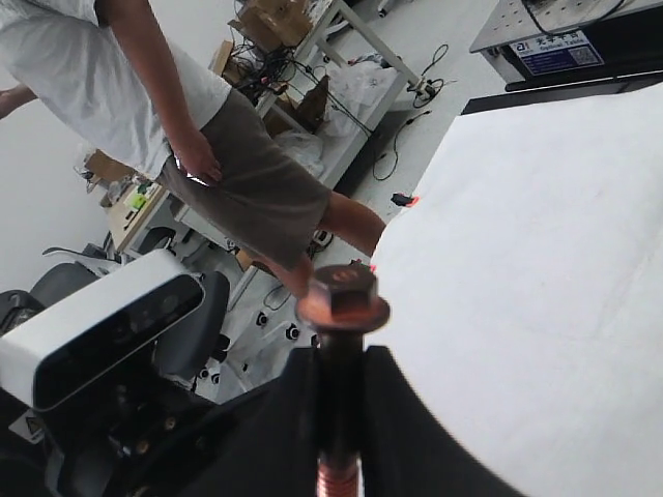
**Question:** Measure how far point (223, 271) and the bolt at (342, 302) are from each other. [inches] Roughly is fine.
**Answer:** I get 128 inches.

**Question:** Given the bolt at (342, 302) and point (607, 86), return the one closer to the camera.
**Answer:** Looks like the bolt at (342, 302).

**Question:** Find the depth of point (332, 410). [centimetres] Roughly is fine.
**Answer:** Roughly 10 centimetres.

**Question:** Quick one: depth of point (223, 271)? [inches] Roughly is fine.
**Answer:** 128 inches from the camera.

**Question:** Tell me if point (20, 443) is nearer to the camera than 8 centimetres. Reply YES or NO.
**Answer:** NO.

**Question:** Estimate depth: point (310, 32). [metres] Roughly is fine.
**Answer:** Around 2.40 metres.

